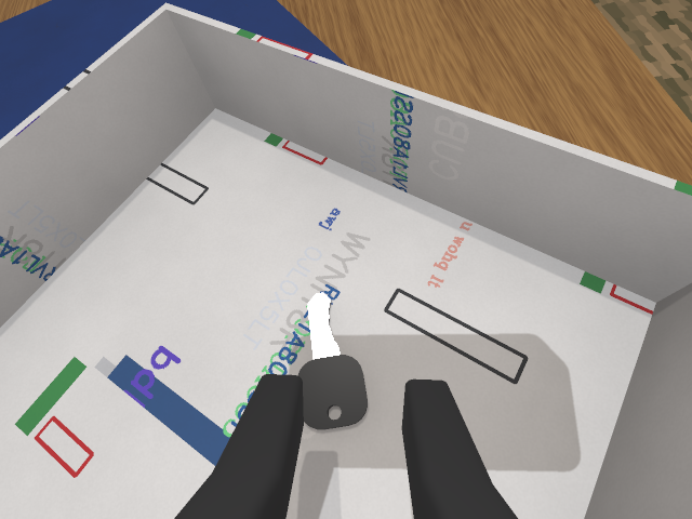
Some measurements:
fingertip plane to the key - 3 cm.
fingertip plane to the tray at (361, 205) - 8 cm.
fingertip plane to pixel (176, 184) - 9 cm.
